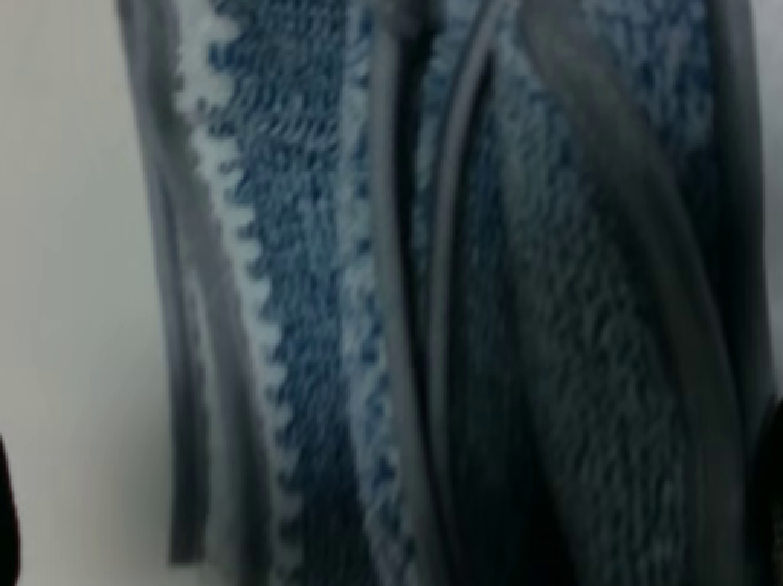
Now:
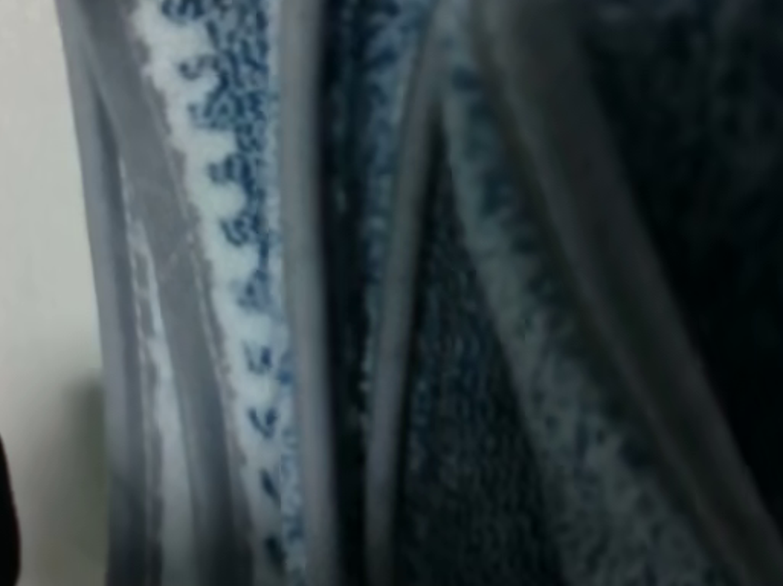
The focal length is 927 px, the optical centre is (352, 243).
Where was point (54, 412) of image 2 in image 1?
[127, 414]
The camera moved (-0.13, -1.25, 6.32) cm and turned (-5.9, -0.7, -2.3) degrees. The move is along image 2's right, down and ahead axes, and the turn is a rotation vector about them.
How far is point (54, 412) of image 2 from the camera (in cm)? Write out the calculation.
Match in image 1: (127, 414)
Lens distortion: small
With the camera's turn undone = (127, 414) rotated by (5.9, 0.7, 2.3) degrees = (137, 308)
Shift in y = 308 − 412 = -104 px
Pixels from centre = 308 − 243 = 65 px
Depth = (focal length × move down − pixels from centre × move ahead) ÷ shift = (927 × (-1.25) − 65 × 6.32) ÷ (-104) = (-1158.75 − 410.8) ÷ (-104) = -1569.55 ÷ (-104) = 15.1 cm
